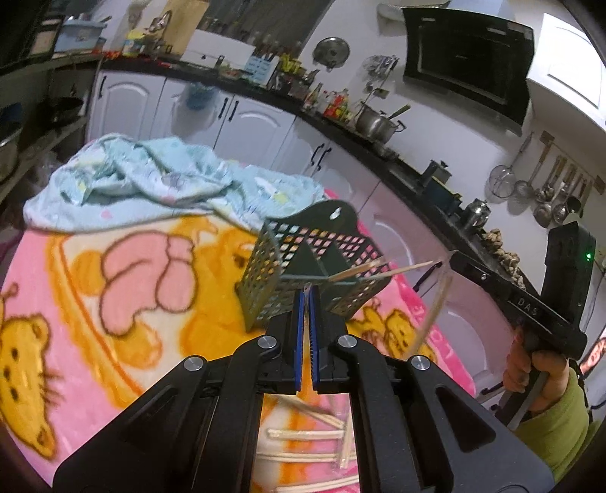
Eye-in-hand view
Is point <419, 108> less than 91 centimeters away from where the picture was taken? No.
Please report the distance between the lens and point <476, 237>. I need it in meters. 0.759 meters.
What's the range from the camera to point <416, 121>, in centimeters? 123.1 centimeters.
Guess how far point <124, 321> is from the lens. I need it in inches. 7.5 inches.
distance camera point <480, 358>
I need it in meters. 0.425 meters.
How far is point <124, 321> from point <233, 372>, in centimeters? 22.3 centimeters.
